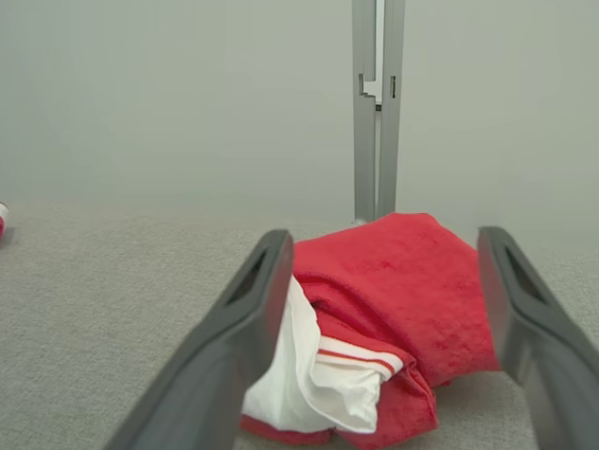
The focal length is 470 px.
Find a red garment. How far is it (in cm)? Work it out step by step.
Position in the image: (387, 274)
Opposite edges: (373, 223), (430, 429)
Apparent size = √((430 - 373)² + (429 - 223)²) = 214 px
True size ≈ 12.0 cm
Distance from the camera = focal length · true size / apparent size = 470 · 12.0 / 214 = 26.4 cm
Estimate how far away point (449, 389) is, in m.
0.301
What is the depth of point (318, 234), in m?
0.514
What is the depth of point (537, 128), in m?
0.750
